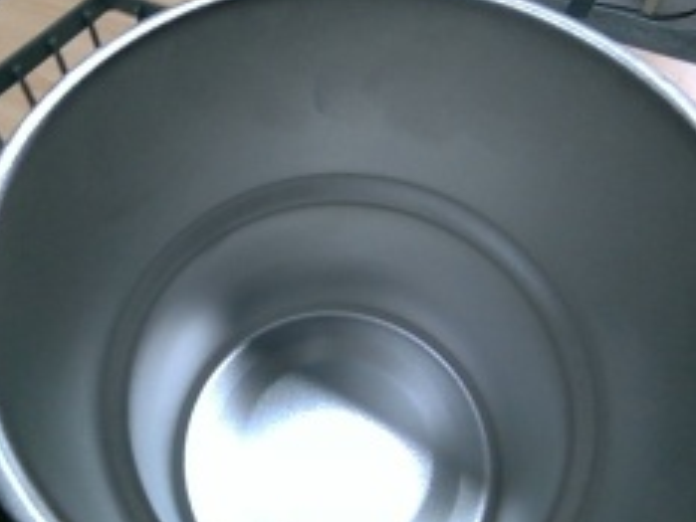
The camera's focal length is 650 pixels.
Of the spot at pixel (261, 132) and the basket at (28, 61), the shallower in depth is the spot at pixel (261, 132).
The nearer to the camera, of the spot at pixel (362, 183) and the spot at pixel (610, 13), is the spot at pixel (362, 183).
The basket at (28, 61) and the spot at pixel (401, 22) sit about 8 inches from each other.
